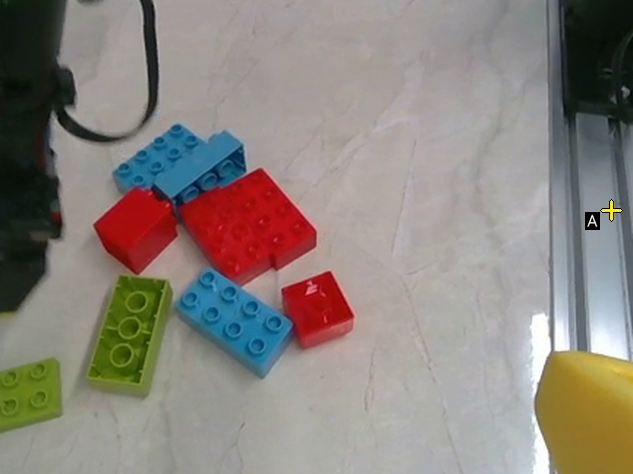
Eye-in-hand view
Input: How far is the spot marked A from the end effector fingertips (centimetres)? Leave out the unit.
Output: 36.7
